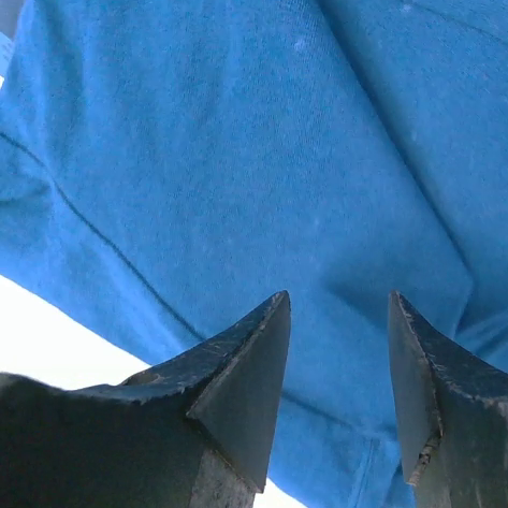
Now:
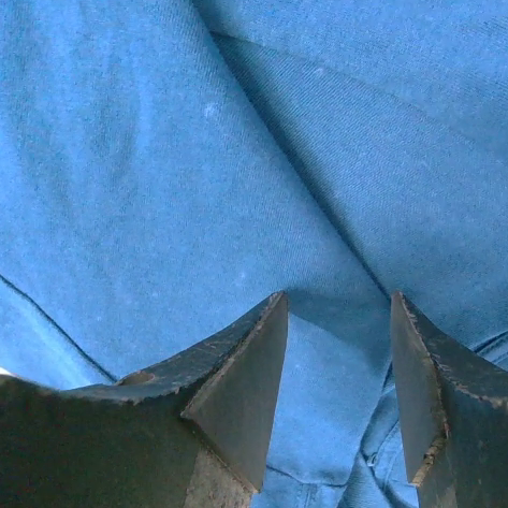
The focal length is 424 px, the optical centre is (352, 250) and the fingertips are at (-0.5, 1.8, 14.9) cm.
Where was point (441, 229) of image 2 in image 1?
out of view
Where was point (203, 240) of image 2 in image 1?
[281, 183]
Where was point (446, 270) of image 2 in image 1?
out of view
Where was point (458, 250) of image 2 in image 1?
out of view
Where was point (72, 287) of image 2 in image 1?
[153, 233]
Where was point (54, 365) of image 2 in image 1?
[130, 314]
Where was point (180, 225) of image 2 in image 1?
[260, 168]
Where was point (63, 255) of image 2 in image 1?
[147, 199]
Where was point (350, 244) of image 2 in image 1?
[424, 188]
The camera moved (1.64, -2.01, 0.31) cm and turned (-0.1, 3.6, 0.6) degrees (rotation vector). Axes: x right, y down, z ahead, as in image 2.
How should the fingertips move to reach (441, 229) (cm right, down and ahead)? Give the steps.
In image 1: out of view, so can't triangulate
Estimated depth ≈ 13.2 cm
Right of the camera = (x - centre x) * depth / focal length = (441 - 352) * 13.2 / 424 = 2.8 cm
Down from the camera = (y - centre y) * depth / focal length = (229 - 250) * 13.2 / 424 = -0.7 cm
Offset = (right, down, depth) - fingertips = (2.8, -0.7, 13.2) - (-0.5, 1.8, 14.9) = (3.3, -2.5, -1.7) cm
Between the fingers? no
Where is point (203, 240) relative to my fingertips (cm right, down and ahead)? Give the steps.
In image 1: (281, 183)
Lens distortion: small
With the camera's turn undone = (281, 183) rotated by (0.1, -3.6, -0.6) degrees = (253, 182)
Disparity in y = 182 - 240 = -58 px
Pixels from centre = 182 - 250 = -68 px
Depth = (focal length * move down - pixels from centre * move ahead) / disparity = (424 * (-2.01) - (-68) * 0.31) / (-58) = (-852.24 - (-21.08)) / (-58) = -831.16 / (-58) = 14.3 cm
Right of the camera = (x - centre x) * depth / focal length = (203 - 352) * 14.3 / 424 = -5.0 cm
Down from the camera = (y - centre y) * depth / focal length = (240 - 250) * 14.3 / 424 = -0.3 cm
Offset = (right, down, depth) - fingertips = (-5.0, -0.3, 14.3) - (-0.5, 1.8, 14.9) = (-4.5, -2.1, -0.6) cm
Between the fingers? no
